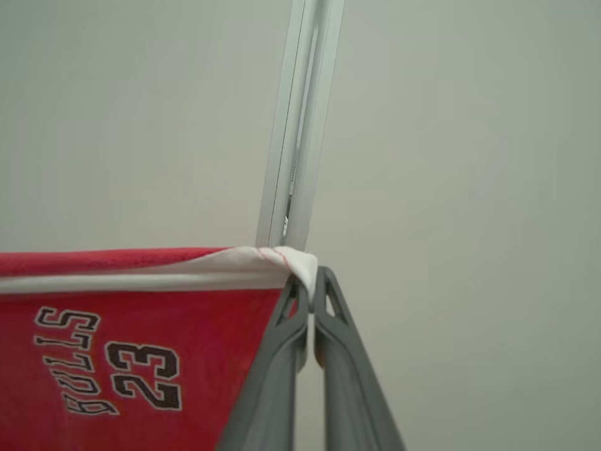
(1) What's the camera's distance to the surface at (148, 208)?
Solution: around 458 mm
(2) If you measured straight from the surface at (148, 208) to the surface at (531, 329) with a ruler, what would you get?
Solution: around 558 mm
(3) does the camera sit more than 300 mm from the surface at (34, 42)
Yes or no?
Solution: yes
(4) Please report the distance between the lens and the surface at (15, 36).
Solution: around 456 mm
(5) Depth estimate for the surface at (227, 148), please.
Solution: around 450 mm
